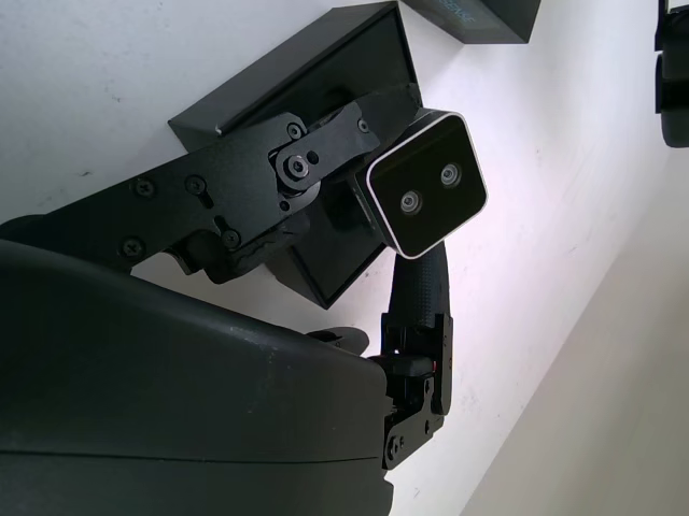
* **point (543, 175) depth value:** 36.9 centimetres
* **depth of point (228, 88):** 14.4 centimetres
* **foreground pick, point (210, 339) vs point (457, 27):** Point (210, 339)
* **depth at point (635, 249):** 65.2 centimetres
